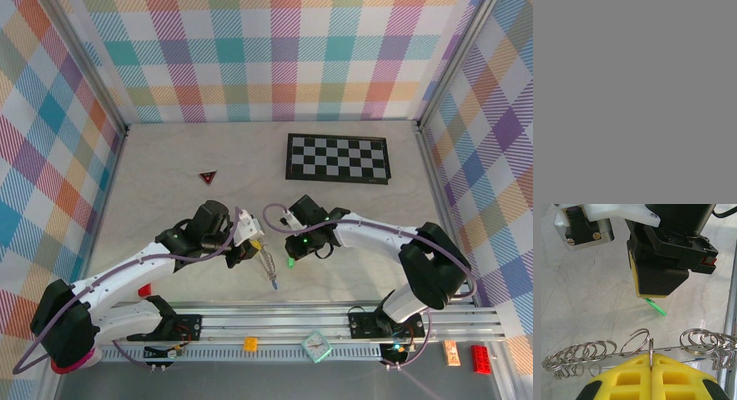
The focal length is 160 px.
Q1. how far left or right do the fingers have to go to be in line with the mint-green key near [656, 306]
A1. right 0.9 cm

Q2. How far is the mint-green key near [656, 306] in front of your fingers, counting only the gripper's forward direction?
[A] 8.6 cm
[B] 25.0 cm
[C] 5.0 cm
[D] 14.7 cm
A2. D

